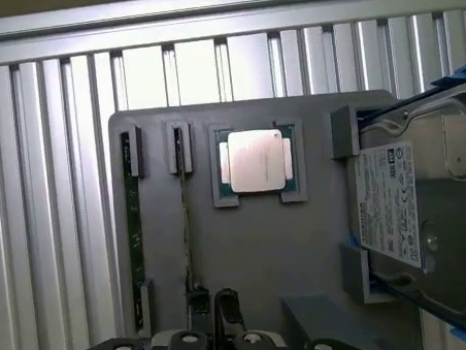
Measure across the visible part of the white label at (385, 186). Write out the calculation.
Actual span ≈ 6.2 cm
Endpoints: (382, 145), (391, 257)
Span in the image = √((391 − 382)² + (257 − 145)²) = 112 px
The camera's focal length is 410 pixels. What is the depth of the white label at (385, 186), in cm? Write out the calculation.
Distance = focal length × actual span / span in the image = 410 × 6.2 / 112 = 22.7 cm
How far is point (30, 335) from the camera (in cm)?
30.7
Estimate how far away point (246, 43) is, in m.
0.301
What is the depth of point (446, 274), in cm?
17.1
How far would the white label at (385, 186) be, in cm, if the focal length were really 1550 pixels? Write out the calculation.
Distance = focal length × actual span / span in the image = 1550 × 6.2 / 112 = 85.8 cm
